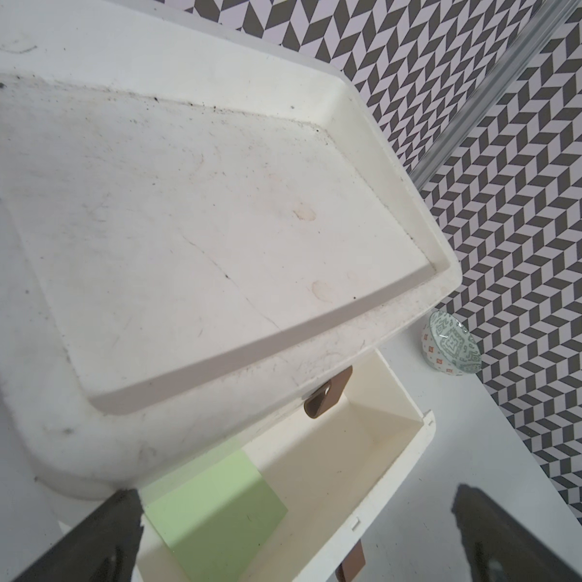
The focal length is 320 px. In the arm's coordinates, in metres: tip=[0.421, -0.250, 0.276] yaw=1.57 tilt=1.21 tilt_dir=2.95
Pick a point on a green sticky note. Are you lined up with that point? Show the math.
Green sticky note: at (215, 520)
Spot straight below the gripper: (170, 557)
Error right in the image ~ 0.027 m
Error up in the image ~ 0.021 m
Image right, in the arm's axes = (cos(yaw), sin(yaw)) = (cos(1.57), sin(1.57)) = (0.001, 1.000)
Image up, in the arm's axes = (-sin(yaw), cos(yaw)) = (-1.000, 0.001)
Move = error right * image right + error up * image up = 0.027 * (0.001, 1.000) + 0.021 * (-1.000, 0.001) = (-0.021, 0.027) m
Target = tip + move = (0.421, -0.250) + (-0.021, 0.027) = (0.400, -0.223) m
Distance to move = sqrt((-0.021)**2 + 0.027**2) = 0.034 m
Lined up (within 0.02 m)? 0.034 >= 0.02, so no
